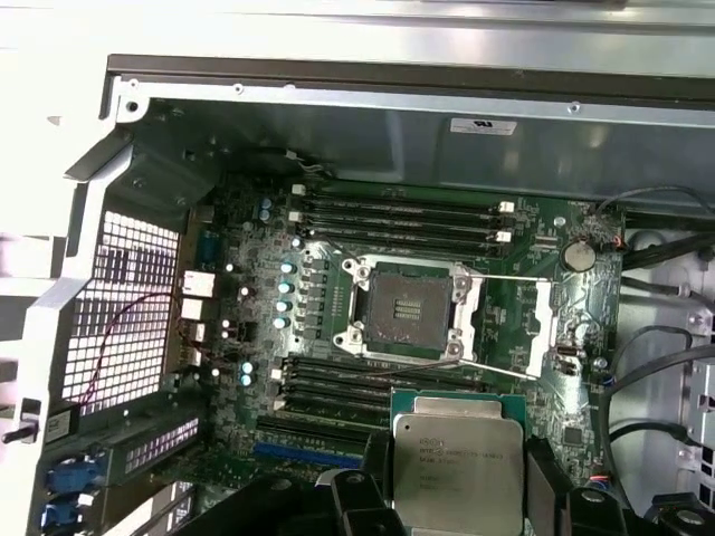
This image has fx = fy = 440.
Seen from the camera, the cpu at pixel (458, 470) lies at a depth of 14.4cm.
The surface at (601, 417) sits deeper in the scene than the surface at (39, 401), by 9.1cm.
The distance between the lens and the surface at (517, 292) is 30.4cm.
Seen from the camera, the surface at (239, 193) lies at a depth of 33.5cm.
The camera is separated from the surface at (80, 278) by 20.8cm.
